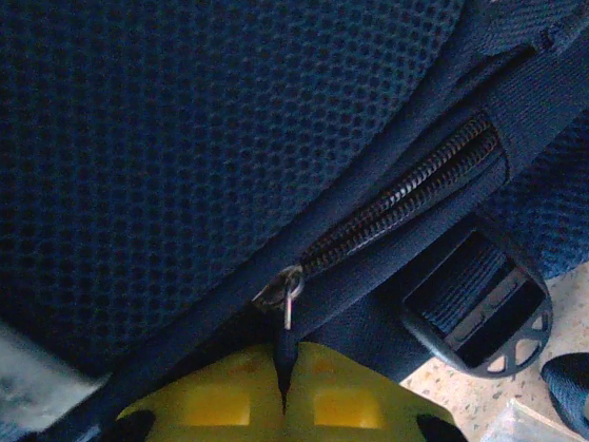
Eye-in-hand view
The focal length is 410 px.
Q1. Depth of the zipper teeth near [405, 202] from the viewer?
A1. 8.9 cm.

Q2. Can you tell how far the spot at [134, 311] is from the camera?
A2. 7.0 cm.

Q3. Where along the depth axis is the spot at [297, 85], counting from the camera?
A3. 7.0 cm.

